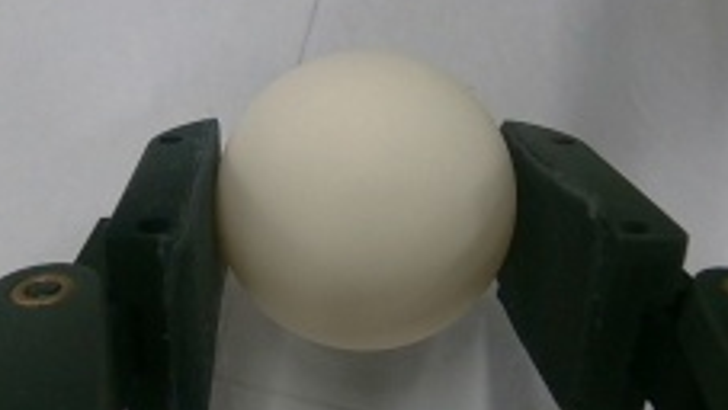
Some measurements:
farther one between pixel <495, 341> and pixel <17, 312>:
pixel <495, 341>
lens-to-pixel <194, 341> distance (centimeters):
7.3
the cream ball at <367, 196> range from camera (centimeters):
7.1
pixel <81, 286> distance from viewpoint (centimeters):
6.7
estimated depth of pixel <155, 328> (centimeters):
6.8
